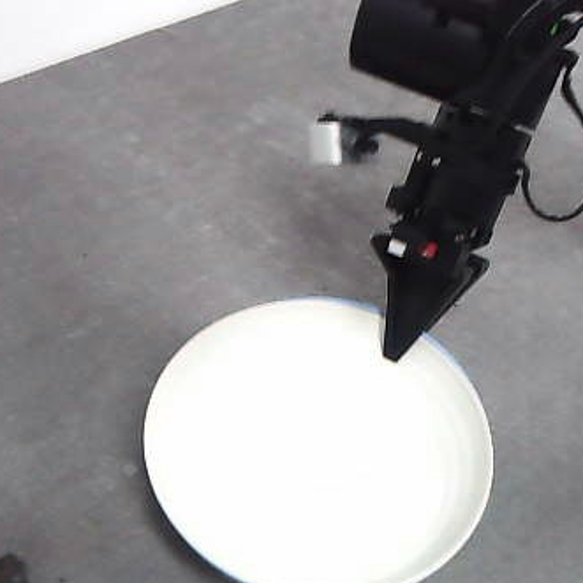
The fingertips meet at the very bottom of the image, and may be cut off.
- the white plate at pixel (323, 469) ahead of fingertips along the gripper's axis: 13.8 inches.
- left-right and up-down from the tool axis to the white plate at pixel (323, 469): Left by 0.1 inches; down by 6.2 inches.
